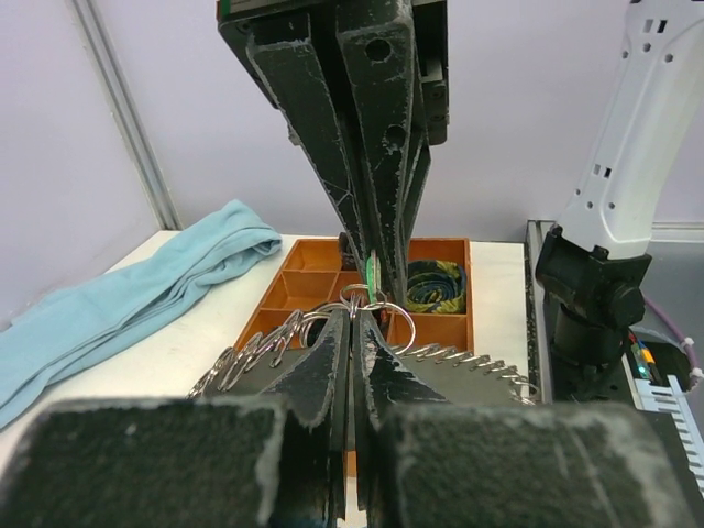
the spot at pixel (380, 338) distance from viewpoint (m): 0.116
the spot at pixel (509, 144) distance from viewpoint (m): 0.661
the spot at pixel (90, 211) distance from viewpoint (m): 0.757
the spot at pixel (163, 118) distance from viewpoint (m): 0.801
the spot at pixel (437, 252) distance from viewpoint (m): 0.613
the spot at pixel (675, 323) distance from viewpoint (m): 0.485
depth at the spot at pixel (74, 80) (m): 0.715
